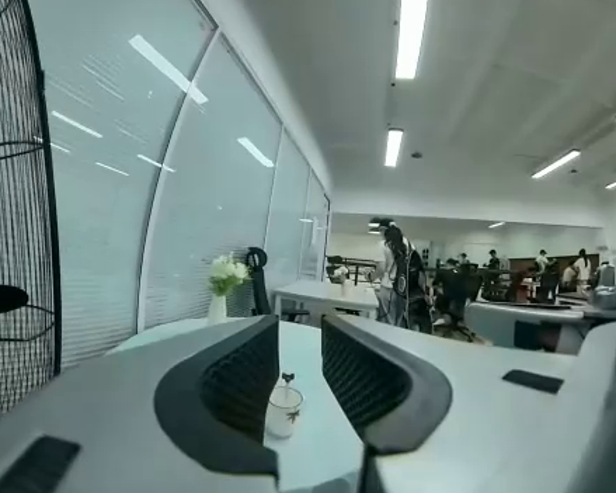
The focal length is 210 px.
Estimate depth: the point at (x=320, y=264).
162.2 in.

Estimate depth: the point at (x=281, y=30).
56.8 in.

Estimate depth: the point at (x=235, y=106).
44.7 in.

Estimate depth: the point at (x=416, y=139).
146.9 in.

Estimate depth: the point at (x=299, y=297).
78.3 in.

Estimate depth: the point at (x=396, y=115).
122.8 in.

